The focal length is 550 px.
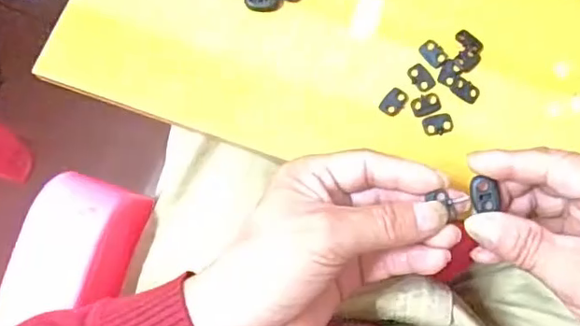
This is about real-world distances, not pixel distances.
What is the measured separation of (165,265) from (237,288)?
4.36 inches

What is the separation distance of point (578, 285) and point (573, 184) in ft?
0.151

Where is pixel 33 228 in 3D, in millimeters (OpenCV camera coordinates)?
(-148, 37, 338)

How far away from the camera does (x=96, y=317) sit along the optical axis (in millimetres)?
283

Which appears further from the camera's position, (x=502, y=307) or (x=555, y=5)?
(x=502, y=307)

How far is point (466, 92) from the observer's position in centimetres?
33.4

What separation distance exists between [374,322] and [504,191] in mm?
122

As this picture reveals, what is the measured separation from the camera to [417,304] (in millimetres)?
346

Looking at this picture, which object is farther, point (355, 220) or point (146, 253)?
point (146, 253)

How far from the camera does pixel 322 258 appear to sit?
25.9 cm

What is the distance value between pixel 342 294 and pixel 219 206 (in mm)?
104

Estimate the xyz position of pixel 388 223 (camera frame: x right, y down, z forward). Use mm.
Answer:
(48, 30, 269)

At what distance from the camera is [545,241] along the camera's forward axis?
26.0 centimetres

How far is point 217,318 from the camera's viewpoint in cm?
26.5

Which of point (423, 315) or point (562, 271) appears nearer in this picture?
point (562, 271)

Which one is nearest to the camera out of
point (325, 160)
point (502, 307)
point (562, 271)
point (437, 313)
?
point (562, 271)

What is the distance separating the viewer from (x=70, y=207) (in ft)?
1.104

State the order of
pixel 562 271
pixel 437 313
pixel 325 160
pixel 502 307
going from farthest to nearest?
pixel 502 307 → pixel 437 313 → pixel 325 160 → pixel 562 271

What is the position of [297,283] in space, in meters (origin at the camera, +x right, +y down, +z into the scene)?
(0.004, 0.056, 0.260)

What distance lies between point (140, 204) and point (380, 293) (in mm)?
167

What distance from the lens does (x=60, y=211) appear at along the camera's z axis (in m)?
0.336

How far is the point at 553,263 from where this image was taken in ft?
0.830

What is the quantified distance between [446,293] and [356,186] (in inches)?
4.25
